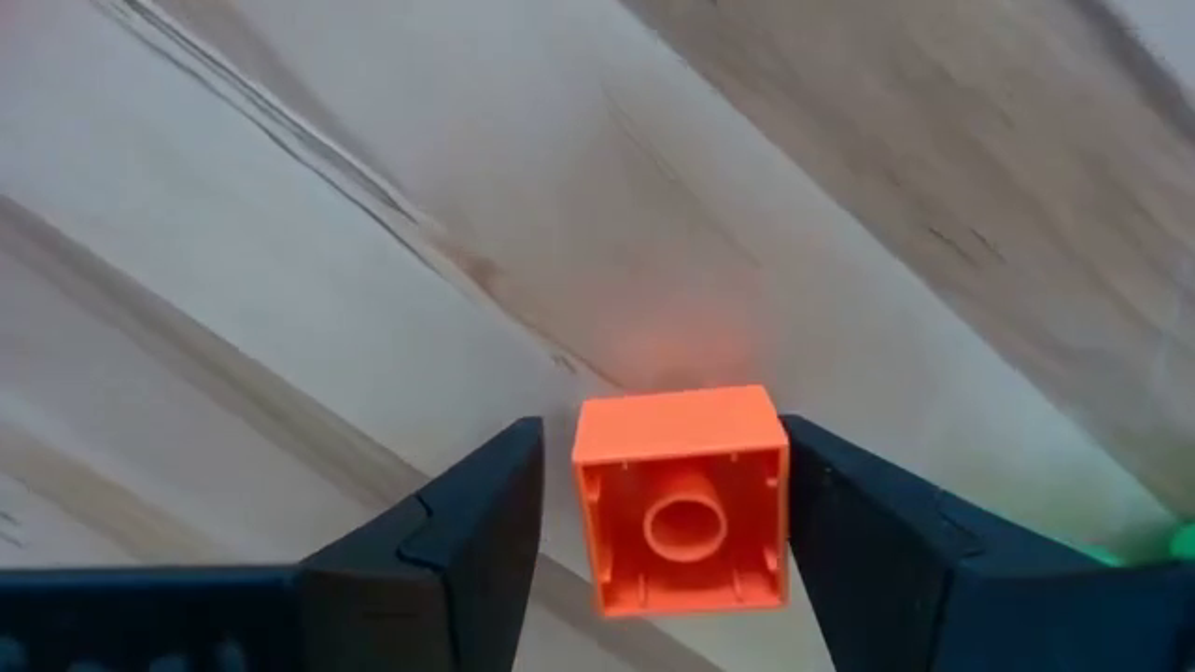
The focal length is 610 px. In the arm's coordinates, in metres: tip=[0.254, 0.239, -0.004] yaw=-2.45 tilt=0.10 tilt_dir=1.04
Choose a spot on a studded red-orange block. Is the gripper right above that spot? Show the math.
Studded red-orange block: pixel (682, 450)
Where the gripper would land: (667, 440)
Offset right in the picture ≈ 0.002 m
Offset up in the picture ≈ 0.012 m
Picture right, in the arm's axes = (cos(yaw), sin(yaw)) = (cos(-2.45), sin(-2.45)) = (-0.770, -0.638)
Picture up, in the arm's axes = (-sin(yaw), cos(yaw)) = (0.638, -0.770)
Move = offset right × picture right + offset up × picture up = 0.002 × (-0.770, -0.638) + 0.012 × (0.638, -0.770) = (0.006, -0.011) m
Target = tip + move = (0.254, 0.239) + (0.006, -0.011) = (0.260, 0.228) m
Distance to move = √(0.006² + (-0.011)²) = 0.013 m
Lined up (within 0.02 m)? 0.013 < 0.02, so yes
